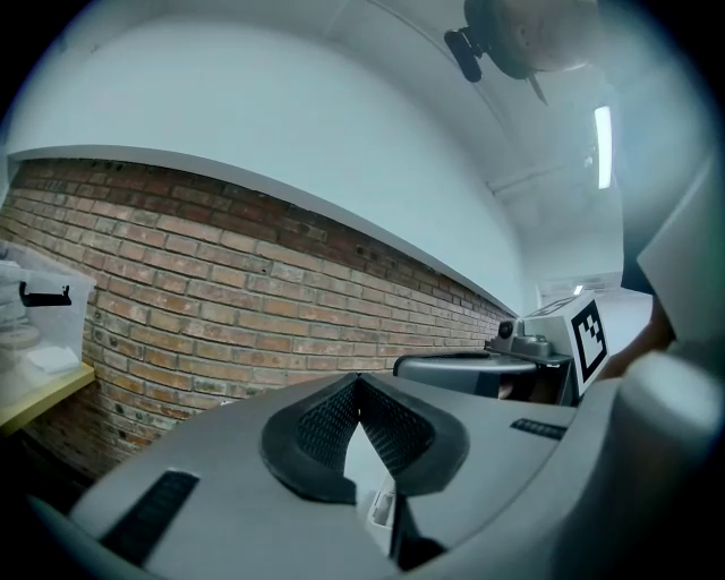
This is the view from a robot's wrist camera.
(1) Is pixel 441,205 or the brick wall at 227,295 the nearer one?
Solution: The brick wall at 227,295
(2) Please report the distance between the lens and pixel 438,346. Give it in cm. Roughly is fine. Don't use digits.
Solution: Ninety-seven centimetres
(3) Estimate the distance from the camera to pixel 216,249. Give it in cm. Roughly is fine. Don't use digits.
Solution: Forty-three centimetres
(4) Which one's further back, pixel 496,279 or pixel 359,213?
Solution: Pixel 496,279
(5) Find the distance between pixel 503,227 and the camera. Give it in cm. Roughly is fine. Don't use digits.
Solution: One hundred sixty-seven centimetres
